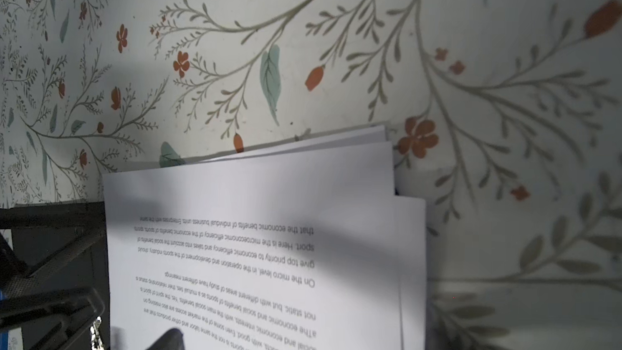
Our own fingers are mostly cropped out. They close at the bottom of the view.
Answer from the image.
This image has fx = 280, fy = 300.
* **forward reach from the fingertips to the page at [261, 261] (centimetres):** 4.1
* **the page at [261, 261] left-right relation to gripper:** left
